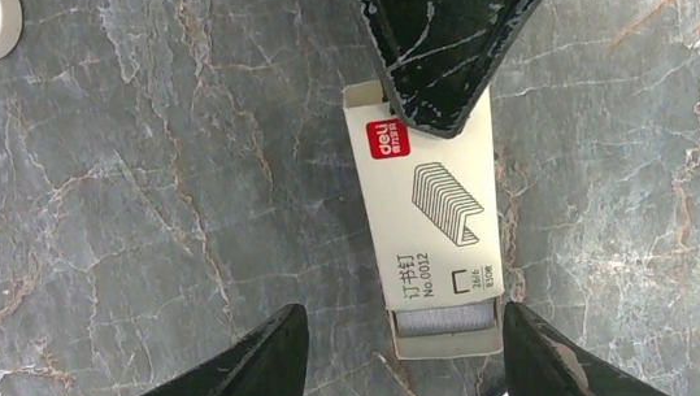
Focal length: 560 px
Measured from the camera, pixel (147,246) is 17.5 cm away.
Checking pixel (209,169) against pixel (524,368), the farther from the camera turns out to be pixel (209,169).
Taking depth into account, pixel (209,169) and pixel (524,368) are 10.2 cm apart.
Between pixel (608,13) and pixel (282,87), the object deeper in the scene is pixel (282,87).
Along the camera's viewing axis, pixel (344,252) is 16.2 cm out.
